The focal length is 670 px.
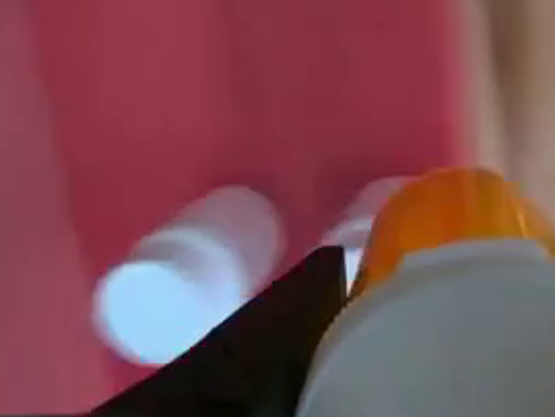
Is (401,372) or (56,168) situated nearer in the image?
(401,372)

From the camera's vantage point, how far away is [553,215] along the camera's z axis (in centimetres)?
24.2

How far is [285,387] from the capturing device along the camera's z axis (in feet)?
0.236

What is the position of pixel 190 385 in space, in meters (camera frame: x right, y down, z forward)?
(-0.008, 0.017, 0.067)

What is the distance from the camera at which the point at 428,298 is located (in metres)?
0.067

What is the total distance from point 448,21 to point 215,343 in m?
0.190

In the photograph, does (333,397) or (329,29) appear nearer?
(333,397)

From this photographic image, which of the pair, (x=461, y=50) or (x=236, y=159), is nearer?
(x=461, y=50)

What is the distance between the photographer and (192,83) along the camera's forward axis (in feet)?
0.891

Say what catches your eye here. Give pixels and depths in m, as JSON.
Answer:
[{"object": "white cap", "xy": [496, 385], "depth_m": 0.067}]

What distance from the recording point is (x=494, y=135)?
240 millimetres

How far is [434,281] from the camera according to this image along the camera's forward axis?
0.219ft

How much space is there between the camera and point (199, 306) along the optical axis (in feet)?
0.701

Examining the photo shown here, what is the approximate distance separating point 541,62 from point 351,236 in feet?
0.317

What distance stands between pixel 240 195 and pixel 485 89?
0.342 ft

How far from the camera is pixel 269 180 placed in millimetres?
274

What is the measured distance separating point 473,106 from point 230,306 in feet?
0.368

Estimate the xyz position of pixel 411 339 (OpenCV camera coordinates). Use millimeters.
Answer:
(14, 13, 68)
